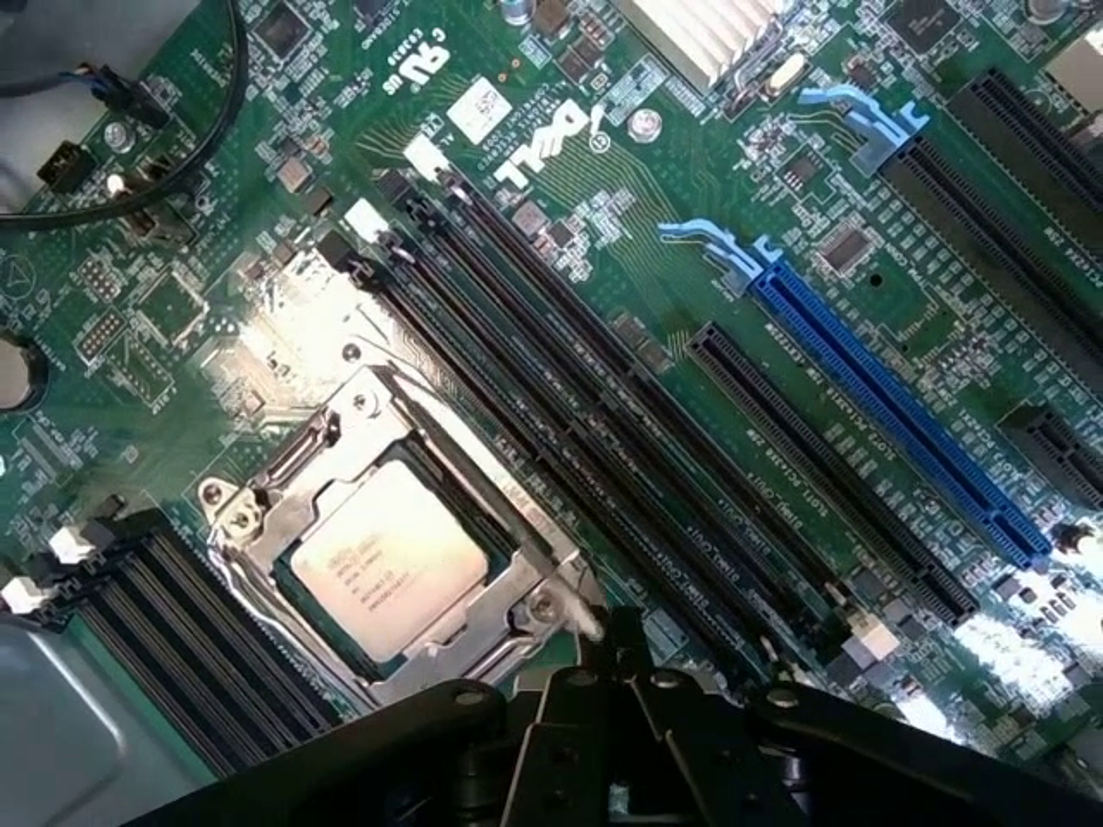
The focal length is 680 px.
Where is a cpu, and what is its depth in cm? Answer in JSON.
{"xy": [383, 559], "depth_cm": 16.9}
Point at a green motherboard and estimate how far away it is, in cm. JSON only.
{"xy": [690, 226], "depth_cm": 14.7}
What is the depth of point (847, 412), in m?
0.161
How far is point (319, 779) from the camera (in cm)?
7.9
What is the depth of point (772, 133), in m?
0.159
